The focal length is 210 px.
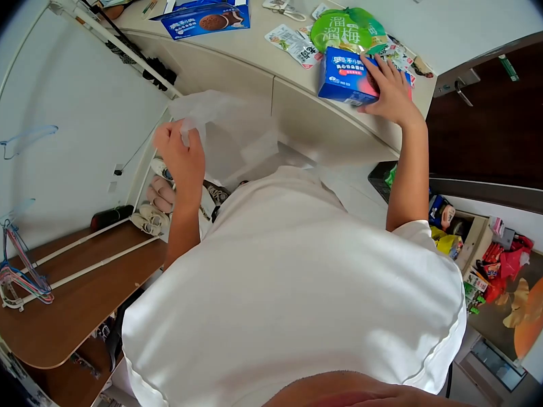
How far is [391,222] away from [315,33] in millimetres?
500

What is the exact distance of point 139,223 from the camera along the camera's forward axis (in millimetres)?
1340

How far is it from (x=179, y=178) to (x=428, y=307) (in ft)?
1.39

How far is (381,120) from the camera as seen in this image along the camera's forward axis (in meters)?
0.45

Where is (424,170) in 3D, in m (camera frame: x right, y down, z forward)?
(0.296, -0.063, 0.323)

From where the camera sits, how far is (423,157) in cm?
31.5

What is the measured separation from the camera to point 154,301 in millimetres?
221

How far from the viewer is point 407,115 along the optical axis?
0.994 ft

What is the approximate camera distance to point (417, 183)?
0.33 meters

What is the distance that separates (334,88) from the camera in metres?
0.38

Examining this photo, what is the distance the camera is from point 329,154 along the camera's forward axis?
5.049 ft

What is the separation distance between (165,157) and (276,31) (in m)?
0.42

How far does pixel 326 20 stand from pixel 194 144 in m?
0.46

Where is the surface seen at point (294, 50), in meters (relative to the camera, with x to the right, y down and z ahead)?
(0.054, -0.374, 0.411)

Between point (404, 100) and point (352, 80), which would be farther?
point (352, 80)

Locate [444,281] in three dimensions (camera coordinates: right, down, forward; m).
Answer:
(0.210, 0.098, 0.176)

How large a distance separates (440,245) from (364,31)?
4.553 feet

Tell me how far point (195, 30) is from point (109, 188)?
1252mm

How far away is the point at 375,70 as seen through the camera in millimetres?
325
